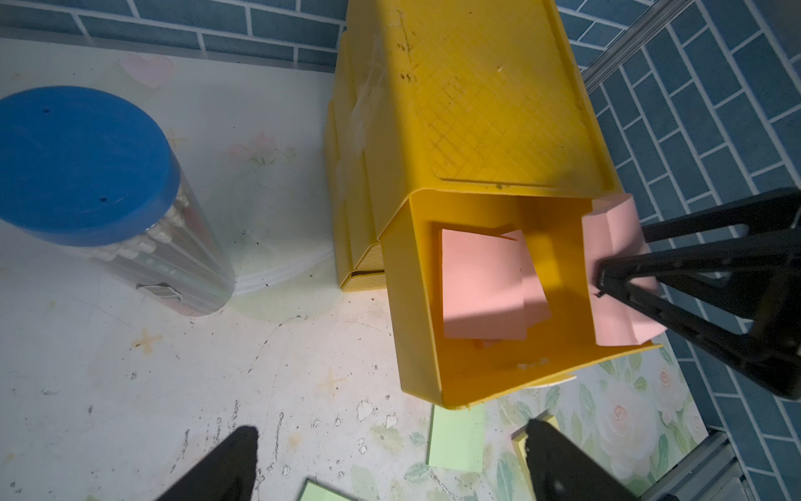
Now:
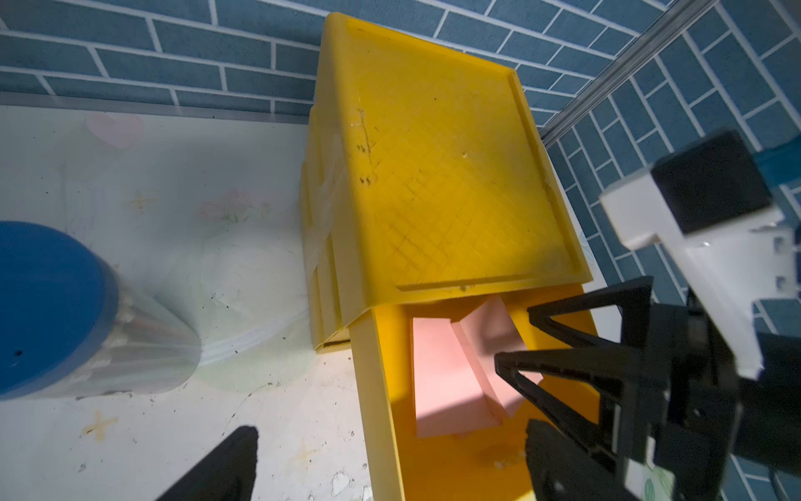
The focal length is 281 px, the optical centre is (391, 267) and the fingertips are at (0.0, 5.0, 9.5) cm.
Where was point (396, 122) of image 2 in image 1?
[433, 30]
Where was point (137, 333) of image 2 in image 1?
[191, 224]
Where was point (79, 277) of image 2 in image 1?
[148, 145]
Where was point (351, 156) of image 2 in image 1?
[391, 54]
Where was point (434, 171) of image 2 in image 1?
[469, 80]
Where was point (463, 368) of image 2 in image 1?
[490, 282]
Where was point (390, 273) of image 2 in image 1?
[430, 164]
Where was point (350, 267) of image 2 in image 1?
[388, 168]
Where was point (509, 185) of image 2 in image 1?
[543, 102]
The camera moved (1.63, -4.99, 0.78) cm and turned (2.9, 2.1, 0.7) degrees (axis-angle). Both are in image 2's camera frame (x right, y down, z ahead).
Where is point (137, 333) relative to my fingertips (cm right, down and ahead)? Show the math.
Same point in image 1: (191, 224)
Lens distortion: small, but non-square pixels can throw off triangulation
Depth ~ 15.8 cm
Right of the camera ~ -14.3 cm
Down from the camera ~ 3.4 cm
From the fingertips = (right, down, depth) - fingertips = (-14.3, 3.4, 15.8) - (0.0, 5.0, 9.5) = (-14.3, -1.6, 6.3) cm
Between the fingers? no
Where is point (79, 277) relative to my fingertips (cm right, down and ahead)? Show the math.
Same point in image 1: (148, 145)
Lens distortion: small
With the camera's turn undone = (148, 145) rotated by (-2.9, -2.1, -0.7) degrees = (133, 161)
Disparity in y = 161 - 277 = -116 px
Pixels from centre = 161 - 267 = -106 px
Depth = (focal length * move down - pixels from centre * move ahead) / disparity = (281 * (-4.99) - (-106) * 0.78) / (-116) = (-1402.19 - (-82.68)) / (-116) = -1319.51 / (-116) = 11.4 cm
Right of the camera = (x - centre x) * depth / focal length = (79 - 391) * 11.4 / 281 = -12.7 cm
Down from the camera = (y - centre y) * depth / focal length = (277 - 267) * 11.4 / 281 = 0.4 cm
From the fingertips = (right, down, depth) - fingertips = (-12.7, 0.4, 11.4) - (0.0, 5.0, 9.5) = (-12.7, -4.6, 1.9) cm
Between the fingers? no
